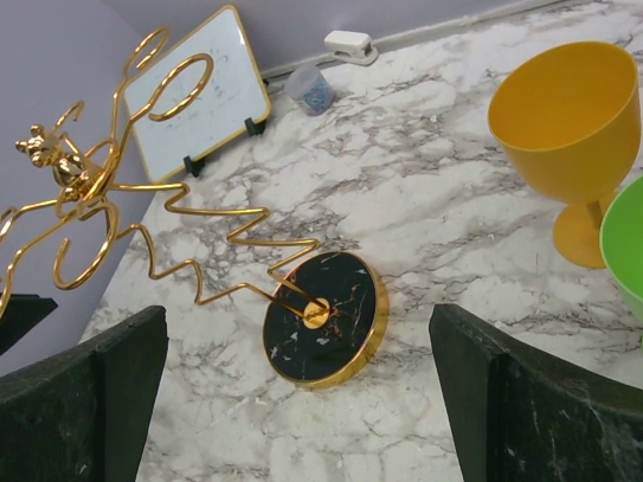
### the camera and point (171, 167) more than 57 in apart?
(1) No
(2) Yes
1

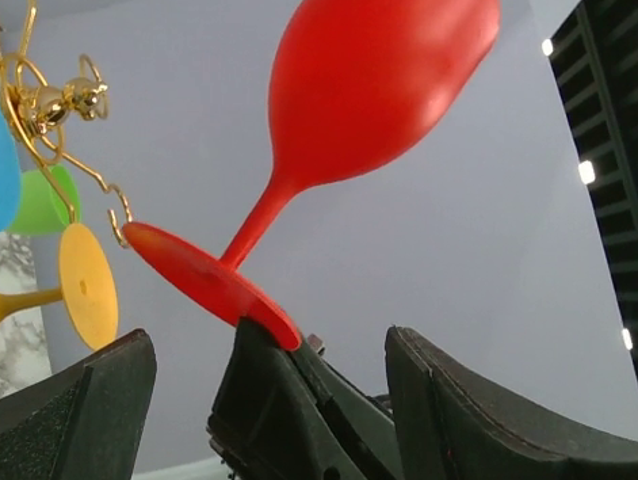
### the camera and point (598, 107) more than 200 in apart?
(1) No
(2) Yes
1

